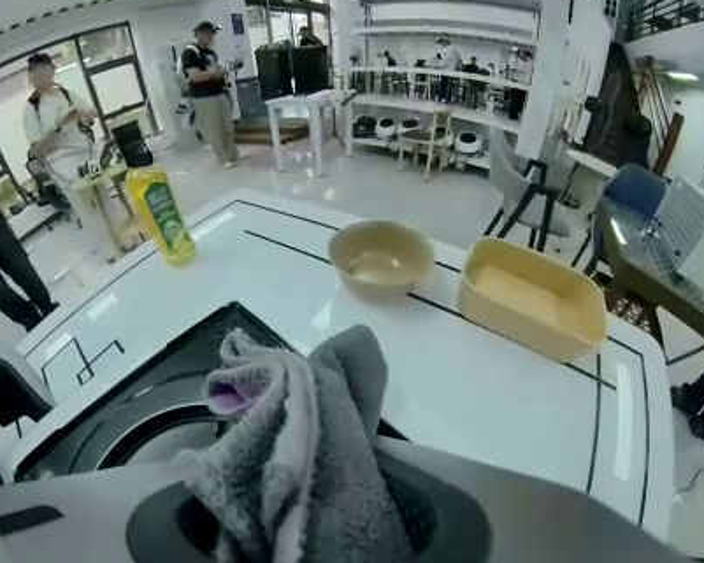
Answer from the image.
1. Please tell me the depth of the spot at pixel <392, 163> as seen from the camera. Report lengths in meters. Just the number.
3.065
2. Where along the depth axis is the spot at pixel <504, 258>, counting from the camera in meters? Just the number.
0.332
3. What is the distance between the camera and the spot at pixel <271, 320> in meters? Just the number.
0.286
4. Give me the range from the camera to the spot at pixel <469, 193>. Report lengths in meters. Just the number.
2.530
5. how far away is the spot at pixel <395, 256> from the camera in this shot
Report lengths in meters. Just the number.
0.343
